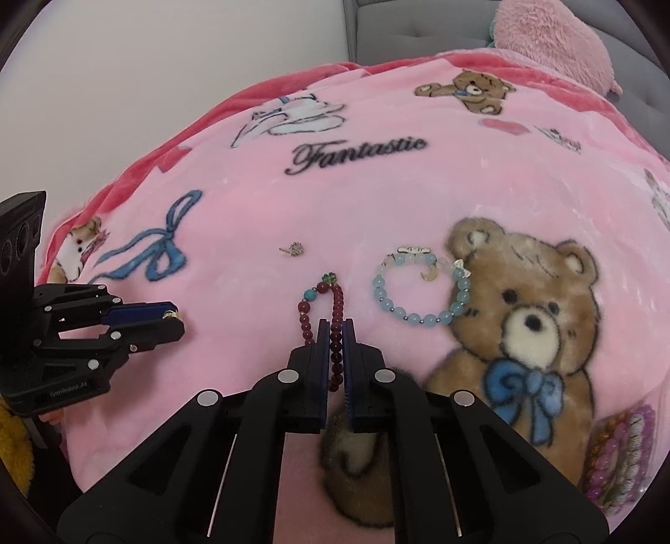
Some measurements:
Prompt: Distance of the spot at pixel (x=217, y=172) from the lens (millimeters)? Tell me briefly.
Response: 309mm or so.

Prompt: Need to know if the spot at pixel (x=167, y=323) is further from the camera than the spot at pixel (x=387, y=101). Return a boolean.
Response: false

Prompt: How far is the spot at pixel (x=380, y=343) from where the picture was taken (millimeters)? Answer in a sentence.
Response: It's about 138mm away.

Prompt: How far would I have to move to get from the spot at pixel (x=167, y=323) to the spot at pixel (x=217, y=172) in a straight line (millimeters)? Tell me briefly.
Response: Roughly 240mm in a straight line.

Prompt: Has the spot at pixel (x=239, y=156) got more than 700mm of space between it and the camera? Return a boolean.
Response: false

